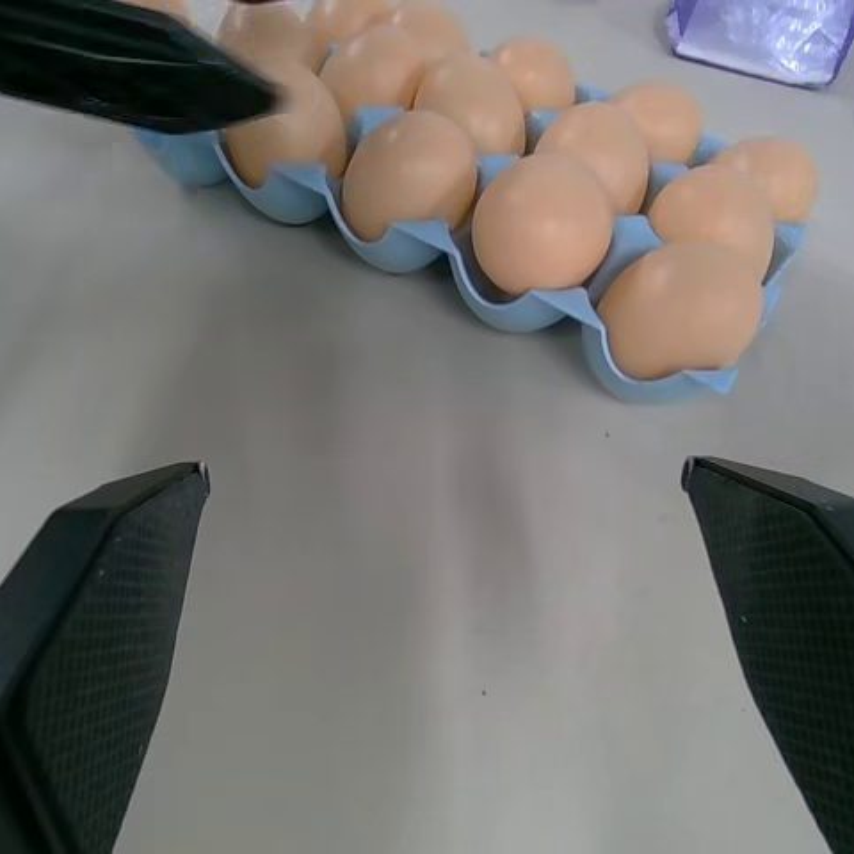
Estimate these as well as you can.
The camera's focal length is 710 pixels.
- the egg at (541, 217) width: 4 cm
